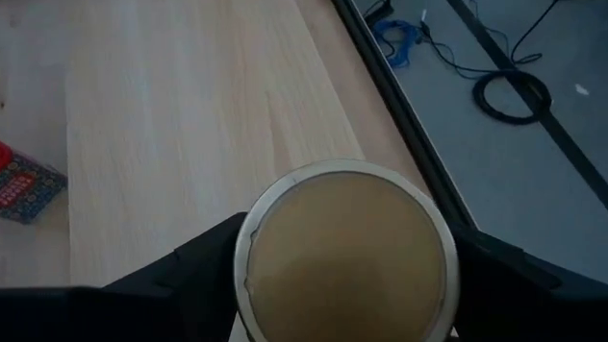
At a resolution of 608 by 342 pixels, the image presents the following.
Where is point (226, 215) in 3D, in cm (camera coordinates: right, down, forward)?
(-5.0, 2.9, 20.2)

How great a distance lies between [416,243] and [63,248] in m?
0.399

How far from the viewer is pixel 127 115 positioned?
0.233 meters

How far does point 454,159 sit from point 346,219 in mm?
1281

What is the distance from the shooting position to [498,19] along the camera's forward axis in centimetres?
150.6

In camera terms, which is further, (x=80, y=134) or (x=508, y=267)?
(x=80, y=134)

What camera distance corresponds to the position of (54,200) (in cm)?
36.2

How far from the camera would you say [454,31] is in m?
1.481

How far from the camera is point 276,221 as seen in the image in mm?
83

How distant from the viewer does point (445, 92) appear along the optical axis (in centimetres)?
134.6

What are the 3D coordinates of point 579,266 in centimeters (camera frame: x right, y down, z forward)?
(95.7, 33.3, 106.4)

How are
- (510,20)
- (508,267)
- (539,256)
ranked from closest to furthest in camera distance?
(508,267)
(539,256)
(510,20)

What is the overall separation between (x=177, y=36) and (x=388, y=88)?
257 millimetres

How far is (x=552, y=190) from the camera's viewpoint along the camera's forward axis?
1169 mm

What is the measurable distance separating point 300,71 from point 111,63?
0.505ft

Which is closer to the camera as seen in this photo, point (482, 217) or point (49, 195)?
point (49, 195)

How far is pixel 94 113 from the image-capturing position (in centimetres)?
23.5

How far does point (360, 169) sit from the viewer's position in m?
0.084

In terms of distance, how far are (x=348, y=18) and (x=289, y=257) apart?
44.6cm

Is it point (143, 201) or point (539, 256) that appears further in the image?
point (539, 256)

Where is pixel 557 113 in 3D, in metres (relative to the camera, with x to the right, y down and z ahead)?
(1.070, -0.241, 1.298)

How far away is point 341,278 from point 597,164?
161.1 cm

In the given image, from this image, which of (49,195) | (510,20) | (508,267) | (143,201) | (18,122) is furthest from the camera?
(510,20)
